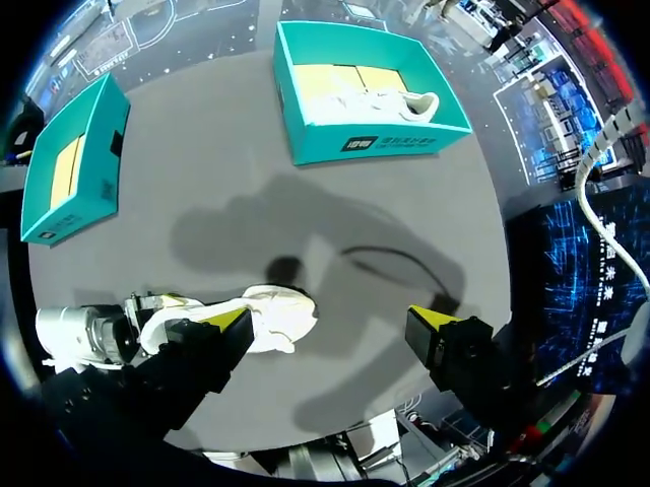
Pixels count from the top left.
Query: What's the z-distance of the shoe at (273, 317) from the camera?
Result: 29.1cm
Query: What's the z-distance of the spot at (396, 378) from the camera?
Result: 40.1cm
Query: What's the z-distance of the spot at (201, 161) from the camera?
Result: 34.7cm
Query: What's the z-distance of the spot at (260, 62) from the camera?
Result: 39.3cm
